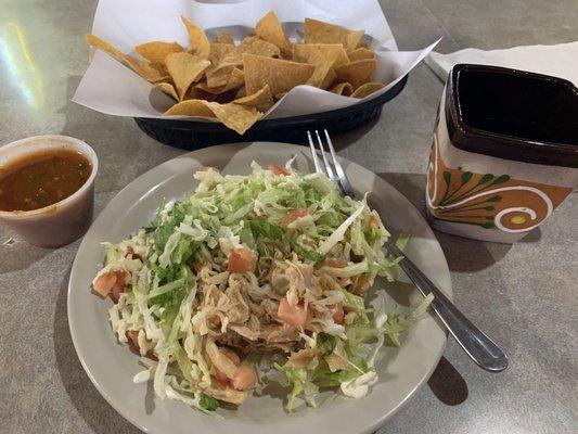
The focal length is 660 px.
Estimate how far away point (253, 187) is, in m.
0.424
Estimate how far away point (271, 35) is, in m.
0.543
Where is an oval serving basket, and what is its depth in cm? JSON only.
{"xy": [267, 126], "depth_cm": 47.7}
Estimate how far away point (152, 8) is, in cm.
58.4
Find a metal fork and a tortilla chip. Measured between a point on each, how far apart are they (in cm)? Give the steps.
Metal fork: at (418, 277), depth ≈ 39.1 cm
Tortilla chip: at (220, 112), depth ≈ 45.8 cm
Gap across the image ≈ 16.5 cm
Depth gap = 45.8 − 39.1 = 6.7 cm
Straight-line distance = √(gap across the image² + depth gap²) = √(16.5² + 6.7²) = 17.8 cm
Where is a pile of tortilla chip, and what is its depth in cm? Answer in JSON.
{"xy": [252, 67], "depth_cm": 48.0}
